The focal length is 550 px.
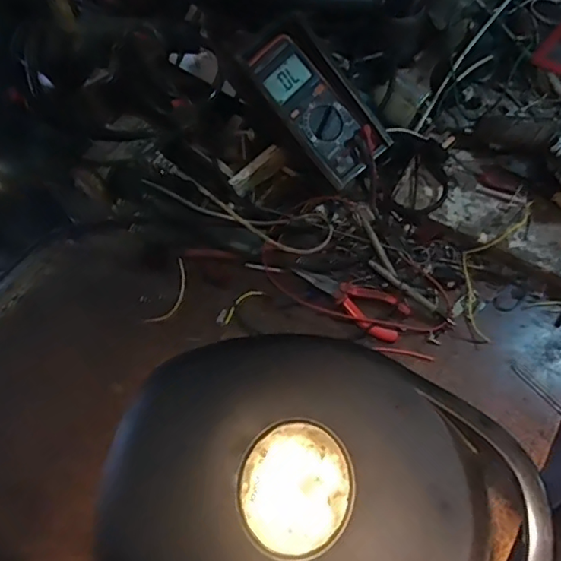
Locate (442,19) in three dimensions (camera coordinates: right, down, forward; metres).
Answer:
(0.222, -0.357, 0.750)

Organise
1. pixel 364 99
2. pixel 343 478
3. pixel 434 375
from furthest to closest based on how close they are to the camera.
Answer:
pixel 364 99
pixel 434 375
pixel 343 478

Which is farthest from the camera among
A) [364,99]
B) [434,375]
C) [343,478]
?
[364,99]

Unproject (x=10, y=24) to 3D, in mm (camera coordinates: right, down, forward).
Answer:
(-225, -213, 457)

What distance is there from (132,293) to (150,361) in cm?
8.7

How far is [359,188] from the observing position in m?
0.704

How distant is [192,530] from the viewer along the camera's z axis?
0.447 meters

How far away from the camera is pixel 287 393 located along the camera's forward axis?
499mm

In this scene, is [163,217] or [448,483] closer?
[448,483]

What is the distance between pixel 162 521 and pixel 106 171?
13.63 inches

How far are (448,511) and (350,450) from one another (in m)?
0.095

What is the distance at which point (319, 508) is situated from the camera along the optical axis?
0.457 metres

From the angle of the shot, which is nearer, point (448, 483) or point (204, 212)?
point (448, 483)

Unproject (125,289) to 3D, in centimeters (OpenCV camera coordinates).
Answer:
(-18.5, 1.0, 65.2)

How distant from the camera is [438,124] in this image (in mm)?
744

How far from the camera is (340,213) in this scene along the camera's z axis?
70.0 centimetres

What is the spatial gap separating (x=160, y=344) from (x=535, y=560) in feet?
1.373

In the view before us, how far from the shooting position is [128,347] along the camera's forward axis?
2.057ft

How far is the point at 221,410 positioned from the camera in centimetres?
49.3

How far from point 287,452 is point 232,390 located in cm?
7.4

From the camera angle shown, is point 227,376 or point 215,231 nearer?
point 227,376

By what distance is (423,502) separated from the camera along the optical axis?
1.530 ft

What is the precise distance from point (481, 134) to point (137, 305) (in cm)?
48.5
